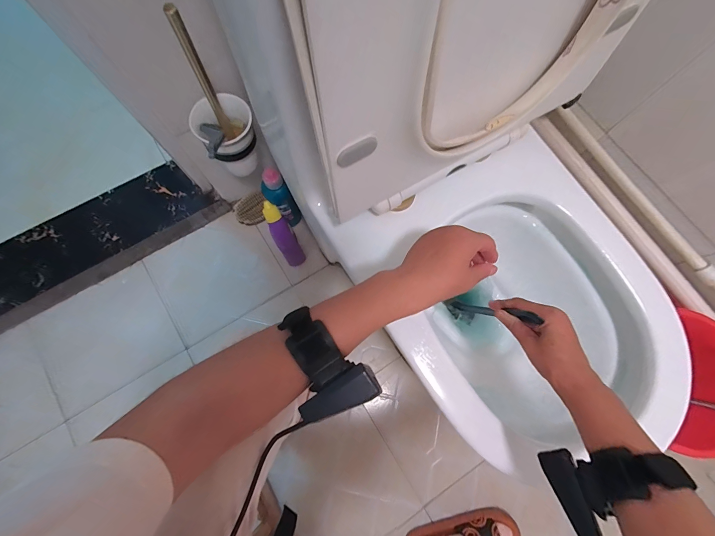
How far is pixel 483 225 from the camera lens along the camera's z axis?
55.5cm

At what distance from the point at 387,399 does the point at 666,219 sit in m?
0.70

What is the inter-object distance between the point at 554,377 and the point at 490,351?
24.7cm

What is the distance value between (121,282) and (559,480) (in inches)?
36.66

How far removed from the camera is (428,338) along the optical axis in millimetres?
412

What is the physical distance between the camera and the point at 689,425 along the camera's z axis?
0.60 m

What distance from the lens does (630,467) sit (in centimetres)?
24.6

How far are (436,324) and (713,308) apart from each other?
0.55 metres

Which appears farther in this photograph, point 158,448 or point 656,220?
point 656,220

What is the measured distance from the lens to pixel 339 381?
0.901 ft

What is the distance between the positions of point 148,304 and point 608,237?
0.98 meters

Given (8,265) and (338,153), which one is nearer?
(338,153)

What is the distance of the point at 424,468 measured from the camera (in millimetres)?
722

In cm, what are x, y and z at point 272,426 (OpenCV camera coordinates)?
(-8.8, 16.3, 32.0)

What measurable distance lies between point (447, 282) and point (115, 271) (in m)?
0.82

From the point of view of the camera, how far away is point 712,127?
1.687 feet

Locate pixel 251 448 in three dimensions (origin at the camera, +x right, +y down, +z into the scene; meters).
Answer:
(-0.106, 0.179, 0.309)

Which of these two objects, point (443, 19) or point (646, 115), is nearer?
point (443, 19)

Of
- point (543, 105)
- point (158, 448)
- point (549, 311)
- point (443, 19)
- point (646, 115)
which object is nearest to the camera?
point (158, 448)

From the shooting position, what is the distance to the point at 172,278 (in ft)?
2.67

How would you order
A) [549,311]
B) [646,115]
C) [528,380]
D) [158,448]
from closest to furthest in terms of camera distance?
[158,448]
[549,311]
[528,380]
[646,115]

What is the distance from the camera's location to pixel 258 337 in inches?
11.00

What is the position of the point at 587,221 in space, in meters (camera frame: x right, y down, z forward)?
(0.346, -0.070, 0.467)
